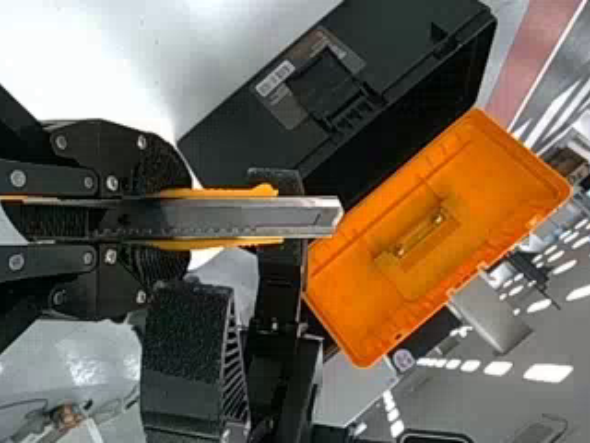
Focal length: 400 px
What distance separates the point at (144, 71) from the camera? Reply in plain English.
The camera sees the point at (144, 71) at a depth of 14.8 inches.
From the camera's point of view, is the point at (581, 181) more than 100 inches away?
Yes.
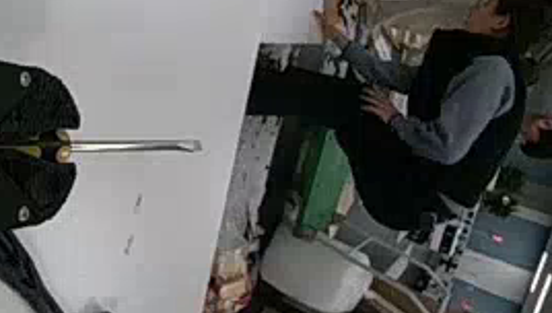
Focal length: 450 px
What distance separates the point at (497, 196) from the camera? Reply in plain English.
The camera sees the point at (497, 196) at a depth of 456.7 inches.
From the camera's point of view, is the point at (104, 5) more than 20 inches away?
No.
